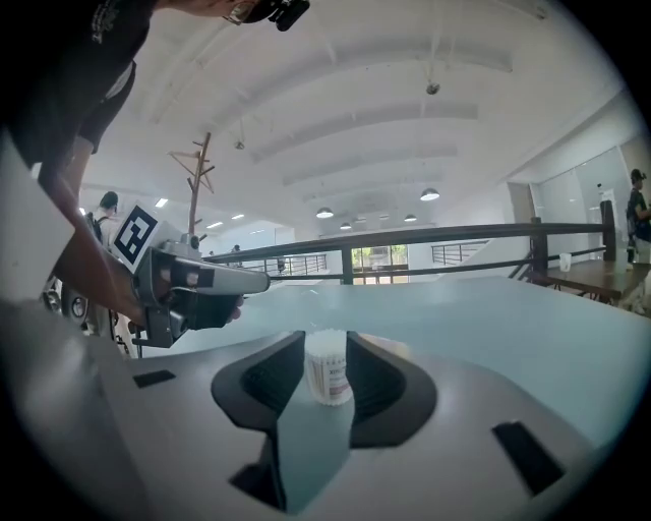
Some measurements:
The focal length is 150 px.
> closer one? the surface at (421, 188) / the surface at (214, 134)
the surface at (214, 134)
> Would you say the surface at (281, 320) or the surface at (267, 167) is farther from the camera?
the surface at (267, 167)
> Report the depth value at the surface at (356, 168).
around 4.0 m
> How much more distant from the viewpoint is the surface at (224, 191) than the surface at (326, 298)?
around 3.2 m
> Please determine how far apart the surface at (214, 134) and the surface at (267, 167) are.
around 1.7 m
